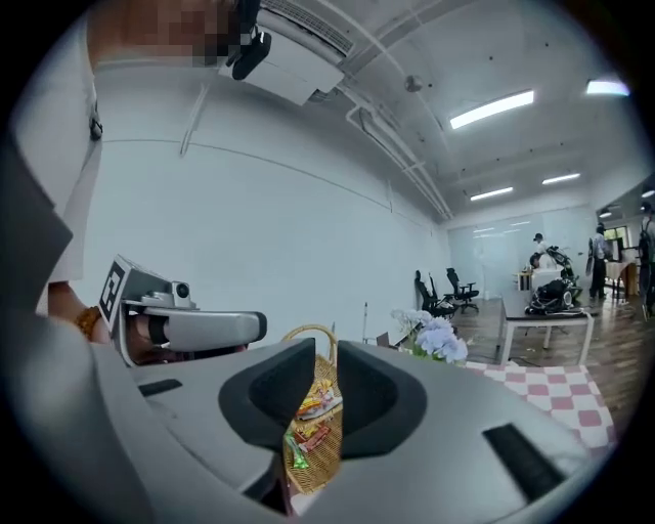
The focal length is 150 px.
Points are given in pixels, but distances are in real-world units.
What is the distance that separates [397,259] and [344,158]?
5.144ft

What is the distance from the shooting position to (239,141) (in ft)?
3.097

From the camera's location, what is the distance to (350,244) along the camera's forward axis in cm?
155.6

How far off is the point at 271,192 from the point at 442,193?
4.722 metres

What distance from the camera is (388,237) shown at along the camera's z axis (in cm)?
204.0

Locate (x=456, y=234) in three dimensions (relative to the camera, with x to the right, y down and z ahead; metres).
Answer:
(3.927, -0.778, 3.710)

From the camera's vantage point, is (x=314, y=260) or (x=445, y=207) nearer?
(x=314, y=260)

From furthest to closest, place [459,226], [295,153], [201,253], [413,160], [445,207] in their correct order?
1. [459,226]
2. [445,207]
3. [413,160]
4. [295,153]
5. [201,253]

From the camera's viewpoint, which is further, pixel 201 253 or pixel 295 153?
pixel 295 153

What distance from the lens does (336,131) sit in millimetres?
1643

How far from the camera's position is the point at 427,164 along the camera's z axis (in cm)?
279.9

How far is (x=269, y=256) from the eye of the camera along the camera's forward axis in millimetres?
1048

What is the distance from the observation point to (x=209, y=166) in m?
0.813

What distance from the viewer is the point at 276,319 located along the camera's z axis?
1.028 meters

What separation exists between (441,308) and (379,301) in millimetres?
1304

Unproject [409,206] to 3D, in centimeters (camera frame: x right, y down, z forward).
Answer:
(168.6, -108.6, 272.3)

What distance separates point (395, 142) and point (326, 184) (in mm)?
1182
